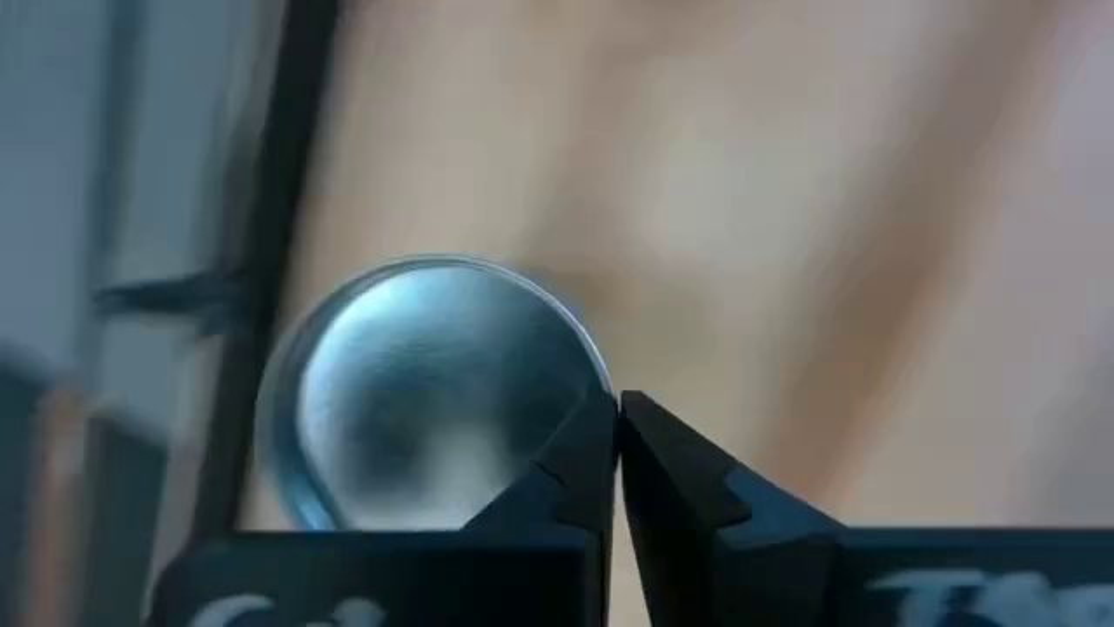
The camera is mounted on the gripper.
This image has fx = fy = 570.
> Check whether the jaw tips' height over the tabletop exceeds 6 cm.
yes
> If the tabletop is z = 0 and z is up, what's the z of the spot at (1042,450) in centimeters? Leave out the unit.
0.0
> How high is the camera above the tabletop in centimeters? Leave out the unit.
20.1
